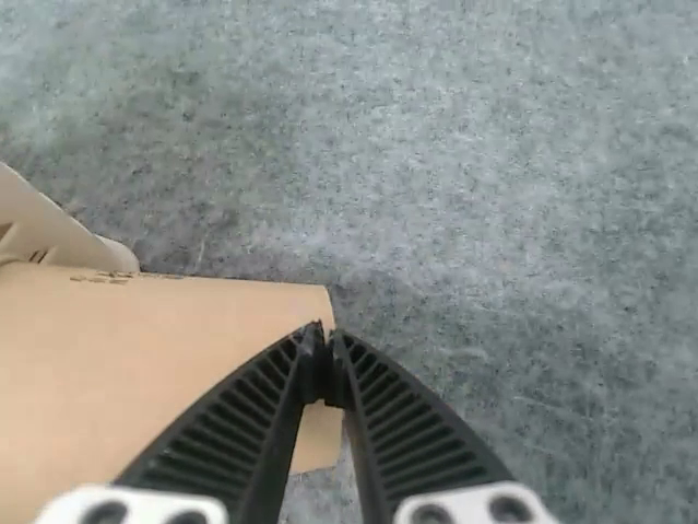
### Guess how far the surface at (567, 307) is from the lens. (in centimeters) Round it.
17

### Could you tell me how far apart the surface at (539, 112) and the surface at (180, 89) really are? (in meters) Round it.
0.17

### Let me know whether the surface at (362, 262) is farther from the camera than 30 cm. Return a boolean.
False

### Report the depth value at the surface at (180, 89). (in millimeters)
241

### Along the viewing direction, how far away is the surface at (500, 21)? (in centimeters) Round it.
23

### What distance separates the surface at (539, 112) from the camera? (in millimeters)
210

